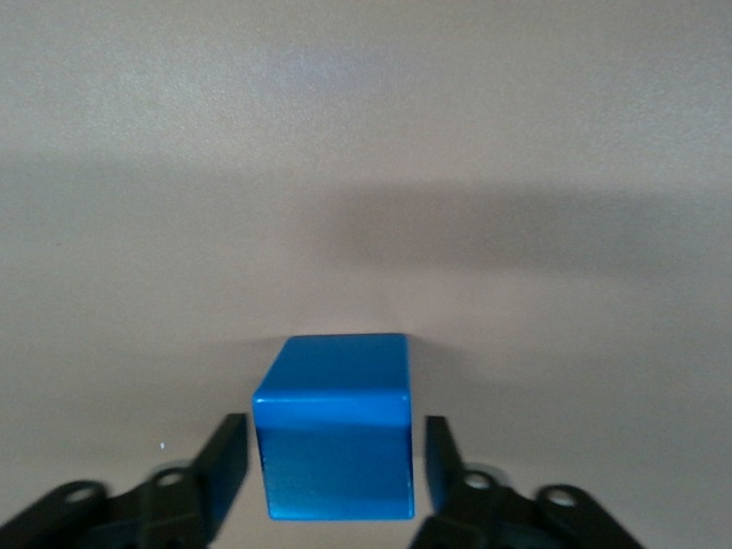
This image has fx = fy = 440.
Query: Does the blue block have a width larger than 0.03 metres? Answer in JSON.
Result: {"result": true}
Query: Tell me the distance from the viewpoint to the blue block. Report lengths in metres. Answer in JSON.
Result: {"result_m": 0.137}
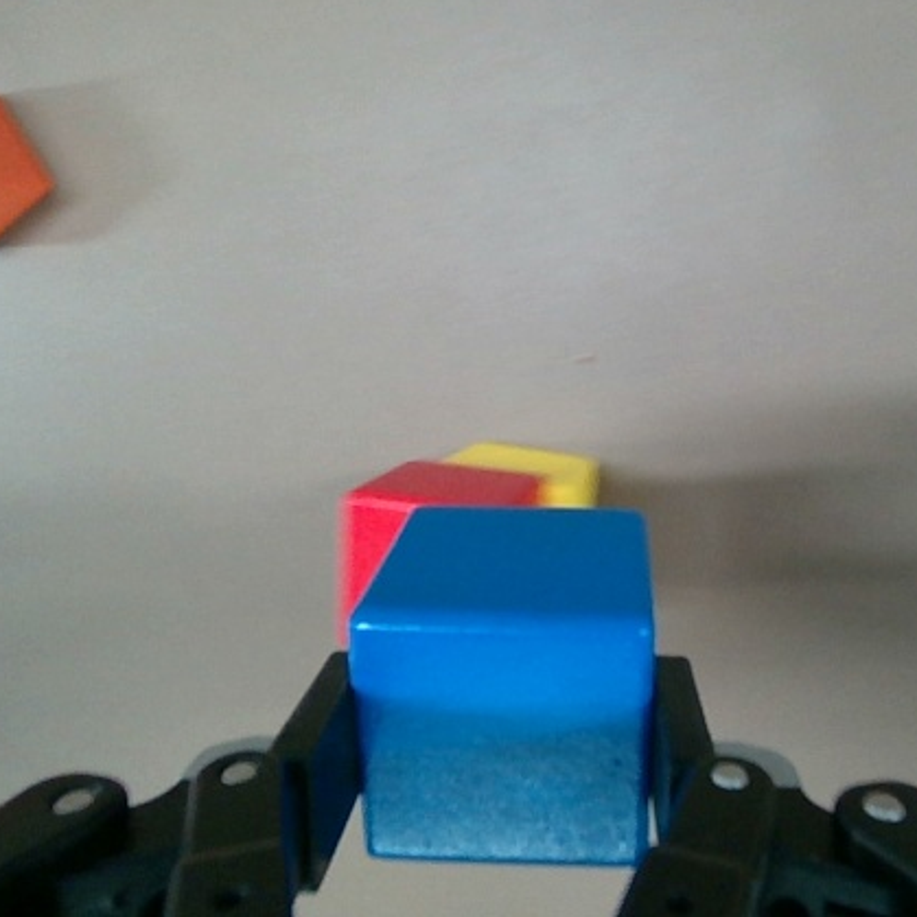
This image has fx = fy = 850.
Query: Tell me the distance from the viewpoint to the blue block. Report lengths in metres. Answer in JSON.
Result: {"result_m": 0.140}
